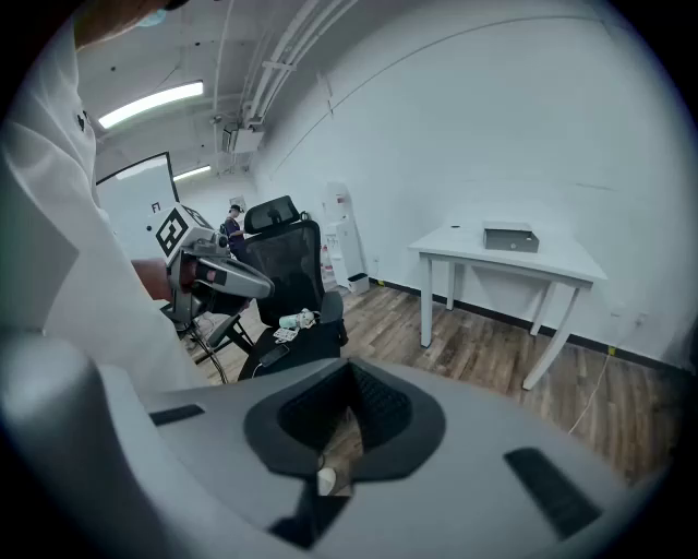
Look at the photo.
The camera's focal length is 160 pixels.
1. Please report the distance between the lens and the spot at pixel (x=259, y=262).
786 mm.
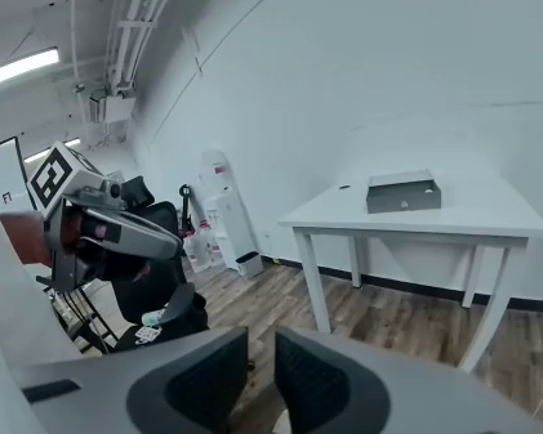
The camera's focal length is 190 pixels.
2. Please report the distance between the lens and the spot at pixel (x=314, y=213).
739 mm.
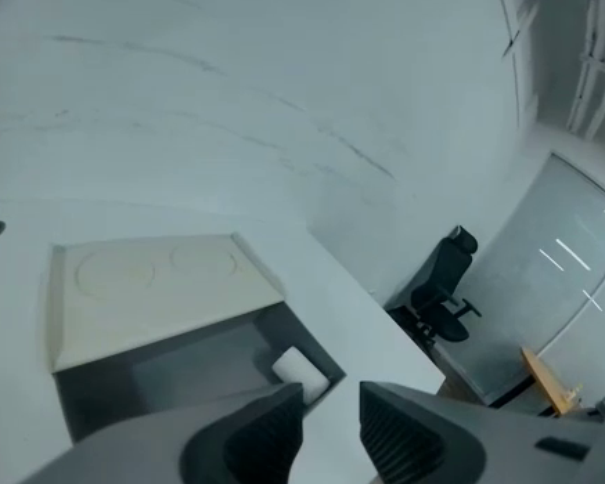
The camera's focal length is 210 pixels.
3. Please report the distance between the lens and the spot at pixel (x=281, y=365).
195 mm.
